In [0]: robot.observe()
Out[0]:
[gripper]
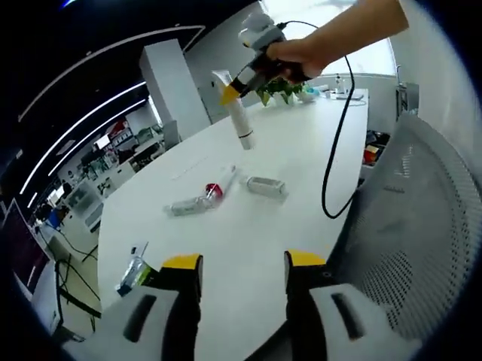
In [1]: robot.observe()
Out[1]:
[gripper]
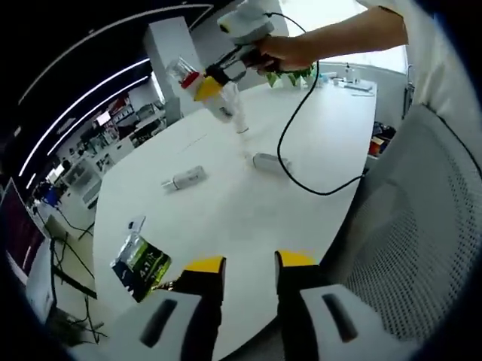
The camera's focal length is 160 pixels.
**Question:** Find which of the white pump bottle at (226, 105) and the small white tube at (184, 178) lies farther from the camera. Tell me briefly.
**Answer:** The small white tube is further.

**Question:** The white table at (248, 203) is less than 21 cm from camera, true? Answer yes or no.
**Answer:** No.

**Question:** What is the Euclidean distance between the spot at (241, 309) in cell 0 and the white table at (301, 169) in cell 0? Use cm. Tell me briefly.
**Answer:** My estimate is 33.2 cm.

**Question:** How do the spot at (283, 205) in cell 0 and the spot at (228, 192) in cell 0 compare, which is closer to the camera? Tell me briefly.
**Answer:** The spot at (283, 205) in cell 0 is closest.

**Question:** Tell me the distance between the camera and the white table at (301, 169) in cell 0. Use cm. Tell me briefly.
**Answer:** It's 38.0 cm away.

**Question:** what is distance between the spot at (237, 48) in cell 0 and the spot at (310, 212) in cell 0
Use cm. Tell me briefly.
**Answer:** Around 325.2 cm, point to point.

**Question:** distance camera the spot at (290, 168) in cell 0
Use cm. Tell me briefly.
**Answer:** Looks like 39.8 cm.

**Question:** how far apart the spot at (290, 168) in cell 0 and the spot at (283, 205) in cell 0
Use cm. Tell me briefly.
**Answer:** Estimated: 13.0 cm.

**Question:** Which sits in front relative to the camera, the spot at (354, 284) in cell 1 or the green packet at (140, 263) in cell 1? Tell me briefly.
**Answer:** The spot at (354, 284) in cell 1 is closest.

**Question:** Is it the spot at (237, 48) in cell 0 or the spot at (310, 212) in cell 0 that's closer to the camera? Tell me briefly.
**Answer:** It's the spot at (310, 212) in cell 0.

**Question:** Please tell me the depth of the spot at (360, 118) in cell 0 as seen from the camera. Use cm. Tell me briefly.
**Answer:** It's roughly 53.2 cm from the lens.

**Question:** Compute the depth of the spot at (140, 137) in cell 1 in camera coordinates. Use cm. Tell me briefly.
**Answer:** 235.9 cm from the camera.

